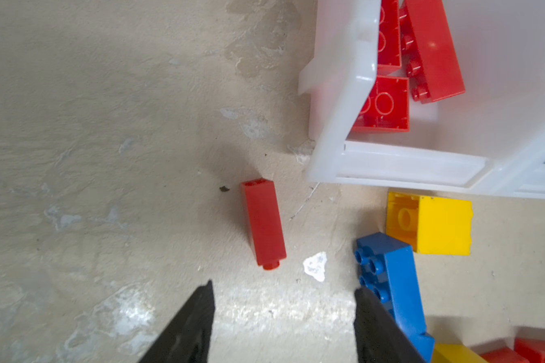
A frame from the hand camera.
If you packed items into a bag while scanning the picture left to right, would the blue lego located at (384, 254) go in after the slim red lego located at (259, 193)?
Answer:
yes
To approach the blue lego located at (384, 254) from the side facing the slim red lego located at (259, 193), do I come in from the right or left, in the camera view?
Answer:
left
